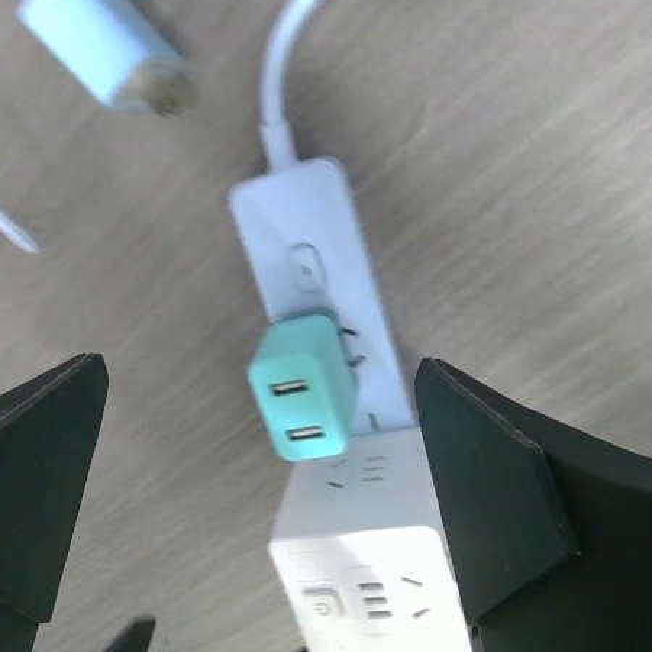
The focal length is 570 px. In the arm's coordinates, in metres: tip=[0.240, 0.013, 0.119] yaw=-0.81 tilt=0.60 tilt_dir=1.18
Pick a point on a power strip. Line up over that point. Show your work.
Power strip: pixel (358, 551)
Spot straight below the gripper: (314, 289)
Gap right in the picture ≈ 0.028 m
Gap up in the picture ≈ -0.072 m
Picture right, in the arm's axes = (cos(yaw), sin(yaw)) = (cos(-0.81), sin(-0.81)) = (0.689, -0.724)
Picture up, in the arm's axes = (-sin(yaw), cos(yaw)) = (0.724, 0.689)
Move = gap right * picture right + gap up * picture up = 0.028 * (0.689, -0.724) + (-0.072) * (0.724, 0.689) = (-0.033, -0.070) m
New position = tip + move = (0.240, 0.013) + (-0.033, -0.070) = (0.207, -0.057) m
Length of the move = sqrt((-0.033)^2 + (-0.070)^2) = 0.077 m
Already lined up (within 0.02 m)? 0.077 >= 0.02, so no
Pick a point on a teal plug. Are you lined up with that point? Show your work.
Teal plug: pixel (300, 375)
Spot straight below the gripper: (314, 289)
Gap right in the picture ≈ 0.004 m
Gap up in the picture ≈ -0.016 m
Picture right, in the arm's axes = (cos(yaw), sin(yaw)) = (cos(-0.81), sin(-0.81)) = (0.689, -0.724)
Picture up, in the arm's axes = (-sin(yaw), cos(yaw)) = (0.724, 0.689)
Move = gap right * picture right + gap up * picture up = 0.004 * (0.689, -0.724) + (-0.016) * (0.724, 0.689) = (-0.009, -0.014) m
New position = tip + move = (0.240, 0.013) + (-0.009, -0.014) = (0.231, -0.001) m
Length of the move = sqrt((-0.009)^2 + (-0.014)^2) = 0.017 m
Lined up (within 0.02 m)? 0.017 < 0.02, so yes
